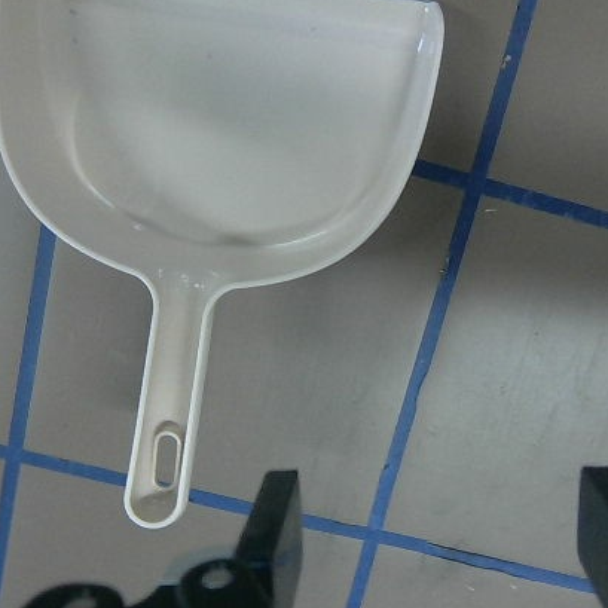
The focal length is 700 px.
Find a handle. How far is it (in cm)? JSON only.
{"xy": [179, 341], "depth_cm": 36.1}
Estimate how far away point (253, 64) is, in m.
0.388
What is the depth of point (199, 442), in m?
0.443
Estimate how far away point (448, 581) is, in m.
0.474
